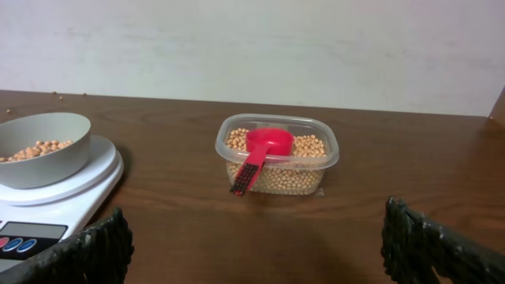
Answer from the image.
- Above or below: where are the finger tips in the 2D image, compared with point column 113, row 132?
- In the 2D image, the finger tips are below point column 113, row 132.
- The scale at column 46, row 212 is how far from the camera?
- Estimated at 11.0 in.
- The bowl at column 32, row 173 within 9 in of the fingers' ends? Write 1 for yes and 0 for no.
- 0
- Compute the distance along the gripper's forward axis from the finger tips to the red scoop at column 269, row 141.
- 9.5 in ahead.
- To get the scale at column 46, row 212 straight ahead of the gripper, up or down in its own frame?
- It's down in the gripper's frame.
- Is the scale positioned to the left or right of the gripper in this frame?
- Looks like left.
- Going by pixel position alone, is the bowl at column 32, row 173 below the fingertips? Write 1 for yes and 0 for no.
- 0.
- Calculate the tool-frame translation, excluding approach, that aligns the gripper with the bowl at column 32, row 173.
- It's 9.1 in left and 2.8 in down in the gripper's frame.
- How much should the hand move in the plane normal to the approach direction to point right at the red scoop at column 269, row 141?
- Shift 1.0 in right and 2.9 in down.
